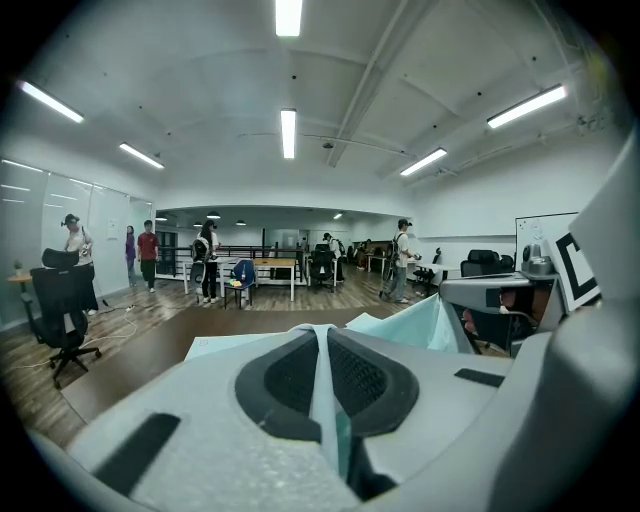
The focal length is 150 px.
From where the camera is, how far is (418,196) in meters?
4.199

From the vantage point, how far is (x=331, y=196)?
3947 mm

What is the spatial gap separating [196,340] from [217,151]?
14.551 feet

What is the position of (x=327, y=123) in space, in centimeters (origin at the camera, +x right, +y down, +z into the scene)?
(15.0, -254.2, 240.7)

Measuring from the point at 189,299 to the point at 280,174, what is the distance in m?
3.568

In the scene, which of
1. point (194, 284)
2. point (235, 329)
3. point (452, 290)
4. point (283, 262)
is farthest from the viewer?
point (283, 262)

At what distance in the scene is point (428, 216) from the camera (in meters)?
3.909

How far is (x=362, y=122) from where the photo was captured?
223.0cm

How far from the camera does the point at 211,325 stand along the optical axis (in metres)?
0.580

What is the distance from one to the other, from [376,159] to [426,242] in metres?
2.869

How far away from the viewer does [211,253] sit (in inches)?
91.74

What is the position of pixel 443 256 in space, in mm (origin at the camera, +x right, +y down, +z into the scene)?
(3413, 73, 3500)

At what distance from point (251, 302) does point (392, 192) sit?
476.2 centimetres

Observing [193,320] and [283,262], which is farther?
[283,262]

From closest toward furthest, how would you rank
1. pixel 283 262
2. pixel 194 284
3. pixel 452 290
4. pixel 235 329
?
pixel 452 290 < pixel 235 329 < pixel 194 284 < pixel 283 262

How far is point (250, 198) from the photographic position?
3568mm

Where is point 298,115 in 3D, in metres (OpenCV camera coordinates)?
(-0.393, -2.567, 2.209)

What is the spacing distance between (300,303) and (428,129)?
13.831 ft

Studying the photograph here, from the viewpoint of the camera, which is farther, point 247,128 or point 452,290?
point 247,128

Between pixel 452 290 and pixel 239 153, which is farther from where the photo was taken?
pixel 239 153

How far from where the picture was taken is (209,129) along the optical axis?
222.5 centimetres

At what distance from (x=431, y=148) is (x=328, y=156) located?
2.428m

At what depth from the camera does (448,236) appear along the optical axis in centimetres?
329.2
